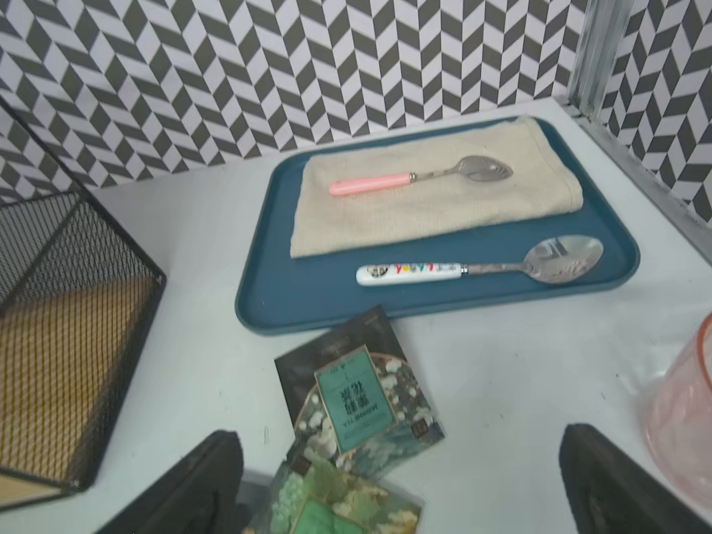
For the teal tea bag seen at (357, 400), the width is three inches.
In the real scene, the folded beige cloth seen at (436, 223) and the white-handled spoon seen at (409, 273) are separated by two inches, point to point.
